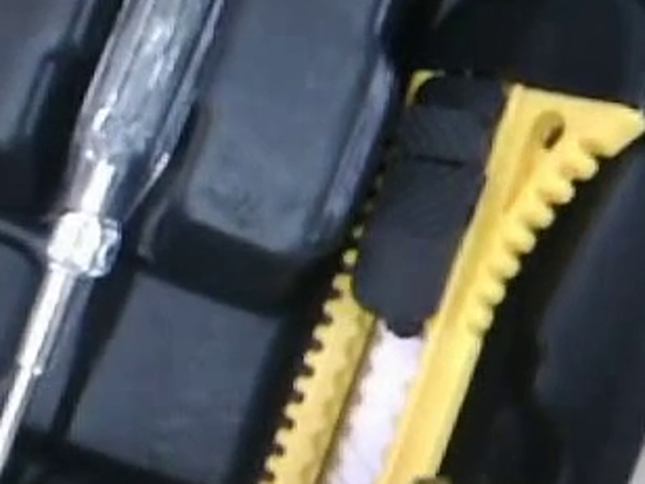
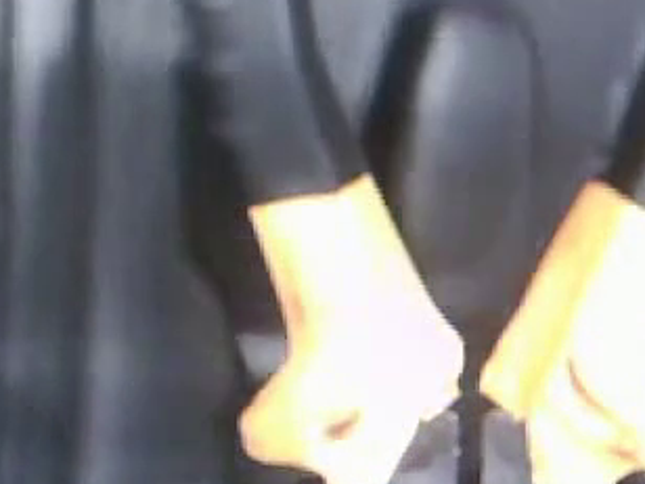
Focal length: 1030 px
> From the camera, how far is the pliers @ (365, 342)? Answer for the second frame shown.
9.3 centimetres
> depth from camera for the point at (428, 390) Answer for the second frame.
9.6 centimetres
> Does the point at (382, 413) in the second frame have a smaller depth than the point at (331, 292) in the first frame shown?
Yes
